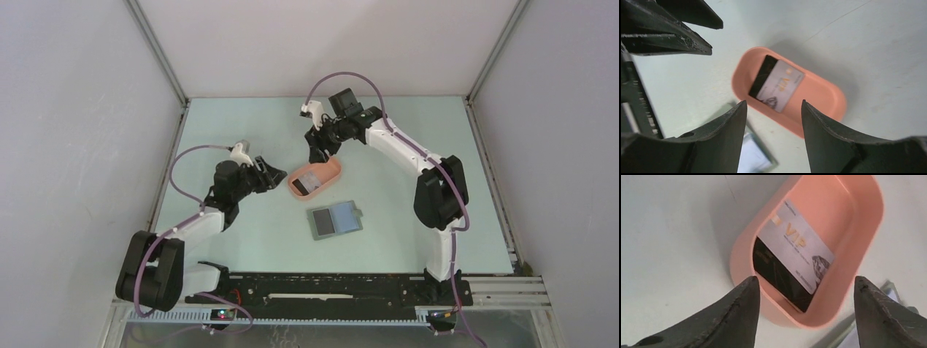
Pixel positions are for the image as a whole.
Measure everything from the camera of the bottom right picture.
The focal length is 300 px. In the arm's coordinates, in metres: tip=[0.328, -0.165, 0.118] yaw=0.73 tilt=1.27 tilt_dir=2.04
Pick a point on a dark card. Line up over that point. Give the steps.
Dark card: pixel (772, 272)
Where the gripper would land: (716, 302)
Offset right in the image ~ 0.045 m
Offset up in the image ~ 0.028 m
Image right, in the arm's axes = (cos(yaw), sin(yaw)) = (cos(0.73), sin(0.73)) = (0.745, 0.667)
Image up, in the arm's axes = (-sin(yaw), cos(yaw)) = (-0.667, 0.745)
Move = offset right * image right + offset up * image up = 0.045 * (0.745, 0.667) + 0.028 * (-0.667, 0.745) = (0.015, 0.051) m
Target = tip + move = (0.328, -0.165) + (0.015, 0.051) = (0.343, -0.114) m
Length of the move = sqrt(0.015**2 + 0.051**2) = 0.053 m
Already lined up (within 0.02 m)? 0.053 >= 0.02, so no
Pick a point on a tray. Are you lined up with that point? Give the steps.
Tray: pixel (847, 197)
Where the gripper would land: (716, 302)
Offset right in the image ~ 0.144 m
Offset up in the image ~ 0.131 m
Image right, in the arm's axes = (cos(yaw), sin(yaw)) = (cos(0.73), sin(0.73)) = (0.745, 0.667)
Image up, in the arm's axes = (-sin(yaw), cos(yaw)) = (-0.667, 0.745)
Move = offset right * image right + offset up * image up = 0.144 * (0.745, 0.667) + 0.131 * (-0.667, 0.745) = (0.020, 0.194) m
Target = tip + move = (0.328, -0.165) + (0.020, 0.194) = (0.348, 0.029) m
Length of the move = sqrt(0.020**2 + 0.194**2) = 0.195 m
Lined up (within 0.02 m)? 0.195 >= 0.02, so no
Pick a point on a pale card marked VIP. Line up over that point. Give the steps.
Pale card marked VIP: pixel (799, 248)
Where the gripper would land: (716, 302)
Offset right in the image ~ 0.076 m
Offset up in the image ~ 0.057 m
Image right, in the arm's axes = (cos(yaw), sin(yaw)) = (cos(0.73), sin(0.73)) = (0.745, 0.667)
Image up, in the arm's axes = (-sin(yaw), cos(yaw)) = (-0.667, 0.745)
Move = offset right * image right + offset up * image up = 0.076 * (0.745, 0.667) + 0.057 * (-0.667, 0.745) = (0.019, 0.093) m
Target = tip + move = (0.328, -0.165) + (0.019, 0.093) = (0.347, -0.072) m
Length of the move = sqrt(0.019**2 + 0.093**2) = 0.095 m
Already lined up (within 0.02 m)? 0.095 >= 0.02, so no
